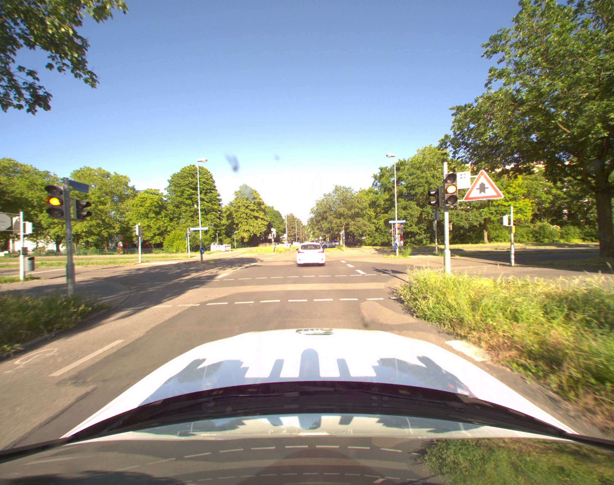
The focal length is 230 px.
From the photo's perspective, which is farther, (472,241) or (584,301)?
(472,241)

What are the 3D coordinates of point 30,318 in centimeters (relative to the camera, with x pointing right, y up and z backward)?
(-496, -136, -407)

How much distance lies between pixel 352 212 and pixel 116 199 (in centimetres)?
5828

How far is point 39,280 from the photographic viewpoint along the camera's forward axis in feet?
39.3

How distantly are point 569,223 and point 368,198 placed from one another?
4102 cm

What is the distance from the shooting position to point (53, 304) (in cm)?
462

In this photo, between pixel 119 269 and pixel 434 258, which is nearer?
pixel 119 269

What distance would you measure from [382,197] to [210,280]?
41.2 metres

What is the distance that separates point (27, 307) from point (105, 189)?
198ft

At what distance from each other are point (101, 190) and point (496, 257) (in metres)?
70.0

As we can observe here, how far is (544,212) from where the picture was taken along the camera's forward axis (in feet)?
178

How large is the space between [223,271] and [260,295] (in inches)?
274

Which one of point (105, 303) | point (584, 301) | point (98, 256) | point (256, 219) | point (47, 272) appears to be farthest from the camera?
point (256, 219)

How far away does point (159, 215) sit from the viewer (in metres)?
43.3

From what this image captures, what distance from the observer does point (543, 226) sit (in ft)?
137

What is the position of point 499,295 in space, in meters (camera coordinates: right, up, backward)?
(3.52, -1.00, -4.29)

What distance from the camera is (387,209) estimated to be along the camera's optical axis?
156ft

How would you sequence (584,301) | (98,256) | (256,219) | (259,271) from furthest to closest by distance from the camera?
1. (256,219)
2. (98,256)
3. (259,271)
4. (584,301)

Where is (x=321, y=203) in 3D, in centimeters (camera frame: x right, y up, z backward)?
(202, 746, -4559)

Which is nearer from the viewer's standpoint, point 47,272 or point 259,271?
point 259,271

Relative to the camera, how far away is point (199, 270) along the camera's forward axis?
1345 cm

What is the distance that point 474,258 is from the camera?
1820 centimetres

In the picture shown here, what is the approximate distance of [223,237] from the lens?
5052cm
